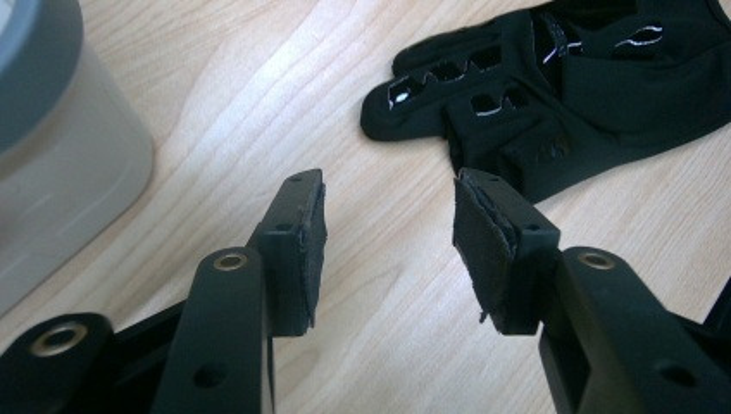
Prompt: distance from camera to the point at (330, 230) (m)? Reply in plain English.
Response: The camera sees the point at (330, 230) at a depth of 0.163 m.

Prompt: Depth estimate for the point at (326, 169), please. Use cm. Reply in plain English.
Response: In camera coordinates, the point at (326, 169) has a depth of 17.0 cm.

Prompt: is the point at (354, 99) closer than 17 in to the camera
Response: Yes.

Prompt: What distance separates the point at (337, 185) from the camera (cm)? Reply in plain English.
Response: From where the picture was taken, the point at (337, 185) is about 16.9 cm away.

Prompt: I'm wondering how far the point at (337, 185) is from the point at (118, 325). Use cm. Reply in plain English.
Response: The Euclidean distance from the point at (118, 325) to the point at (337, 185) measures 10.2 cm.

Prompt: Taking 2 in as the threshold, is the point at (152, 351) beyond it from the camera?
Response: Yes.

